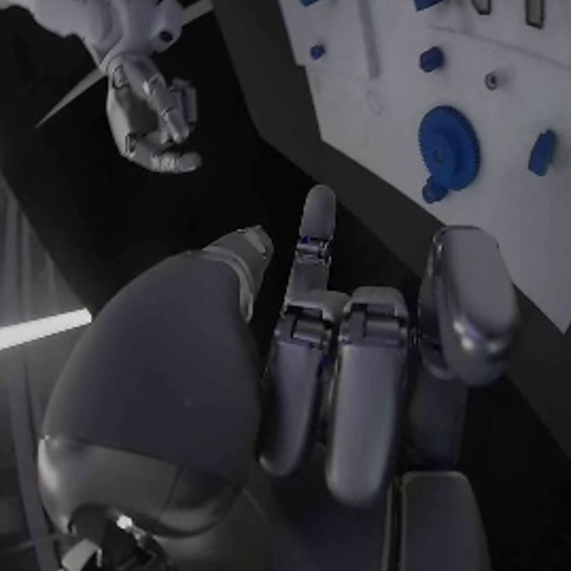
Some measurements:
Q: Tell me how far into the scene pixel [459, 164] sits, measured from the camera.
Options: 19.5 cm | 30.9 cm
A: 19.5 cm
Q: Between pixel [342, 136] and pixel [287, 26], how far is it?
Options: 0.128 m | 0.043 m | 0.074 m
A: 0.128 m
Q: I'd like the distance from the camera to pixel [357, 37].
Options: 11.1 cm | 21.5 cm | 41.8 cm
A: 21.5 cm
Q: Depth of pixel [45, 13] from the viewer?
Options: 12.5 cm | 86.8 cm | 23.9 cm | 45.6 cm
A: 23.9 cm
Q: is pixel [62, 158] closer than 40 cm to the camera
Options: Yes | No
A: No
